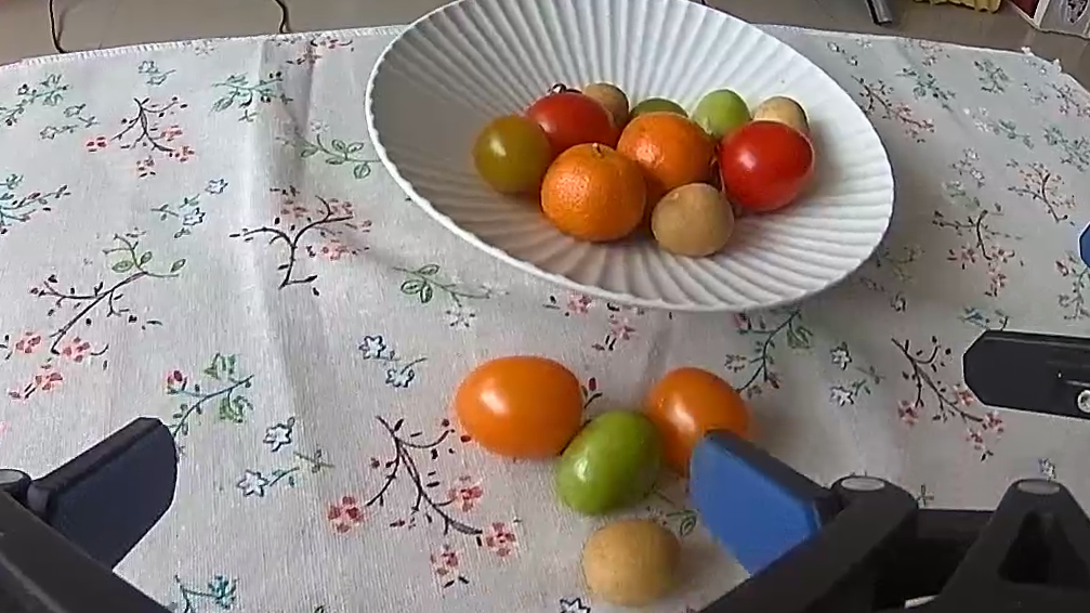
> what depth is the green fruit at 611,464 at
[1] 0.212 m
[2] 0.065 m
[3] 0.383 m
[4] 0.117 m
1
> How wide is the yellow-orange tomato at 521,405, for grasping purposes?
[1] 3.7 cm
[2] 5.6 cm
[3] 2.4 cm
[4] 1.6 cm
1
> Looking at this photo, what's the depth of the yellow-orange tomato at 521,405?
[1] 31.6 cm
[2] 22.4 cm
2
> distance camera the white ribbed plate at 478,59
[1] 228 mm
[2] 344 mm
2
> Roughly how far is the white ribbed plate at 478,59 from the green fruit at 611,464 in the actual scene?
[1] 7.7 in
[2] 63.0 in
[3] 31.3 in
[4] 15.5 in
1
